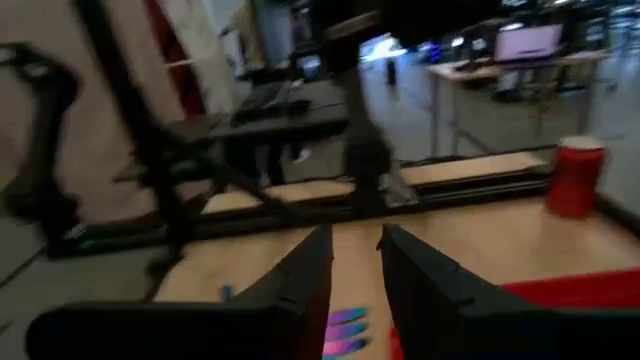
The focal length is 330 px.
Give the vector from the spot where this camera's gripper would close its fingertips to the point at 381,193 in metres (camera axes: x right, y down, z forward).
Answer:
(0.098, 0.004, 0.486)

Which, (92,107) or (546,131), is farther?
(546,131)

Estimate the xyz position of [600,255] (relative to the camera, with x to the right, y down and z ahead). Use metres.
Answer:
(0.380, 0.101, 0.438)

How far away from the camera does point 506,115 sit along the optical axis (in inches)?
127.78

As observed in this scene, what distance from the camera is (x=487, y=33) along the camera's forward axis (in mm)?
2319

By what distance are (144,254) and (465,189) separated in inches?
23.58

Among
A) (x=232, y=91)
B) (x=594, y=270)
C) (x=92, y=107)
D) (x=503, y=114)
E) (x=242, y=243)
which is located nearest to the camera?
(x=594, y=270)

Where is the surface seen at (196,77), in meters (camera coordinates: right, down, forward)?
(-0.788, -0.652, 2.033)

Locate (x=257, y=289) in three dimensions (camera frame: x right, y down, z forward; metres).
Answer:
(-0.013, 0.021, 0.064)

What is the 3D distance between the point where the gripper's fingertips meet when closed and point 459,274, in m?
0.04

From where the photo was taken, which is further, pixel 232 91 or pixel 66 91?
pixel 232 91

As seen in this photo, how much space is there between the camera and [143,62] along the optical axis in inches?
69.27

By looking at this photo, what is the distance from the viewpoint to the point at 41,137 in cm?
57.5

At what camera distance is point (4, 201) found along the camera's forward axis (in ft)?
1.75

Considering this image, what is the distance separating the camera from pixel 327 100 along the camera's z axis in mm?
1021

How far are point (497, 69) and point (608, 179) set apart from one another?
0.99 m

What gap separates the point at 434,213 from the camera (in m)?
0.57

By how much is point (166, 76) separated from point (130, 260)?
5.438 feet

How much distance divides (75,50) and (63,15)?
0.509 feet

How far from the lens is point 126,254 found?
1.944 feet

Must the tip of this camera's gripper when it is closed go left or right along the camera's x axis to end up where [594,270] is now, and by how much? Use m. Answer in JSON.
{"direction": "right", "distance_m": 0.343}

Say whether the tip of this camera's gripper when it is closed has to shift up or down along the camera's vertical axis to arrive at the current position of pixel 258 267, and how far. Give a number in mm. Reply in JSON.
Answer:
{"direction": "down", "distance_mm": 118}

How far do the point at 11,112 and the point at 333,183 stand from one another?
2002 mm

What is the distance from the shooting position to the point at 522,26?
2.19 metres

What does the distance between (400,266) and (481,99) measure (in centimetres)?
426.4

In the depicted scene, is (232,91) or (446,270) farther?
(232,91)

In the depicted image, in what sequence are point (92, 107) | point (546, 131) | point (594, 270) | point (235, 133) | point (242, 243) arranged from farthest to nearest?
1. point (546, 131)
2. point (92, 107)
3. point (235, 133)
4. point (242, 243)
5. point (594, 270)
